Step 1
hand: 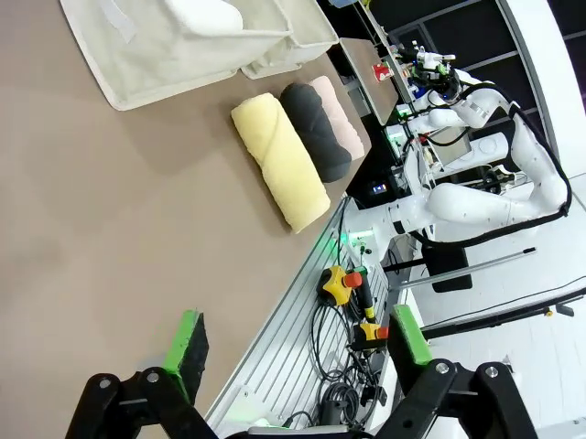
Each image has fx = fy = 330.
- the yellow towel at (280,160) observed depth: 0.49 m
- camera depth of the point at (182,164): 0.39 m
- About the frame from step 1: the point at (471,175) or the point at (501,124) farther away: the point at (471,175)
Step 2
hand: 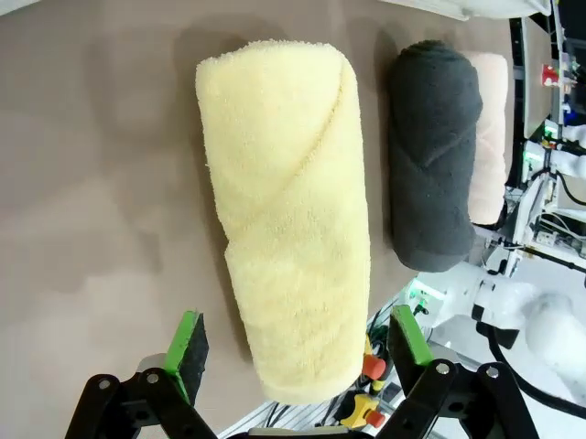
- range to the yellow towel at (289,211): 0.14 m
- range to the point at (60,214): 0.13 m
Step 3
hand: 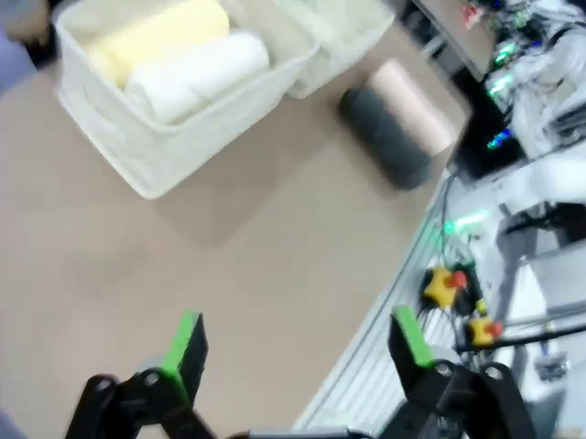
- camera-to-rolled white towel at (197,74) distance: 0.36 m
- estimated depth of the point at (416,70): 0.81 m
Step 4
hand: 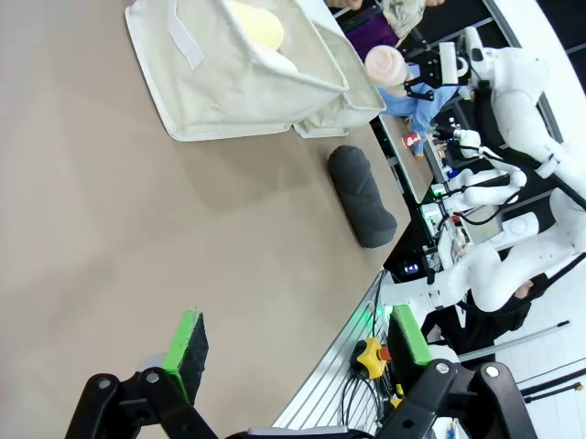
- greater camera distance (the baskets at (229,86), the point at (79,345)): the baskets at (229,86)
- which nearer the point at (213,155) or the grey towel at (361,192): the point at (213,155)
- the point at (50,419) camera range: 0.15 m
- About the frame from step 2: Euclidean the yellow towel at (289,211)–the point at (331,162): 0.03 m
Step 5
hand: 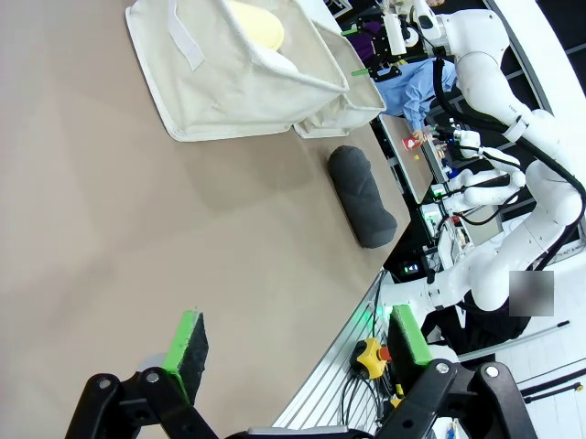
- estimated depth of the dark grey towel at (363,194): 0.62 m
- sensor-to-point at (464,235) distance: 2.79 m
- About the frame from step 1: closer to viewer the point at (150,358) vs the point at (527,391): the point at (150,358)
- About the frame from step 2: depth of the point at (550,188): 1.99 m
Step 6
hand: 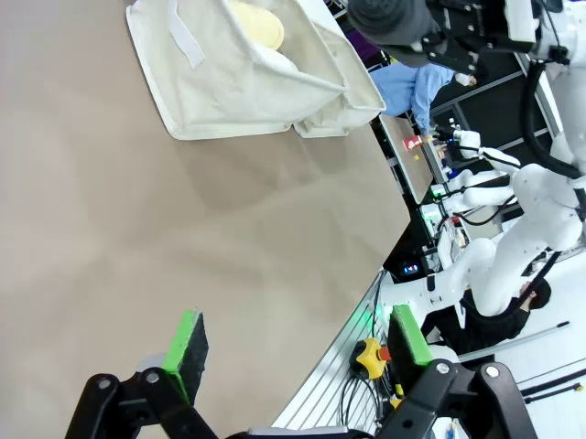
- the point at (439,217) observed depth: 1.98 m
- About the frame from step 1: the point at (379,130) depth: 1.93 m
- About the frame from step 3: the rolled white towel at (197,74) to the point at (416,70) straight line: 0.69 m
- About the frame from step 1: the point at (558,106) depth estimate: 3.03 m
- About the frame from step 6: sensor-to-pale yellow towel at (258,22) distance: 0.43 m
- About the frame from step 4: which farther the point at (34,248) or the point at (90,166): the point at (90,166)
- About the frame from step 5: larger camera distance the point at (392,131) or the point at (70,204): the point at (392,131)
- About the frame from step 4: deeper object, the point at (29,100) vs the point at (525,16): the point at (525,16)
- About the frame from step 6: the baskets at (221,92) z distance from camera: 0.31 m
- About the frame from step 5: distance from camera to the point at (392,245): 0.84 m
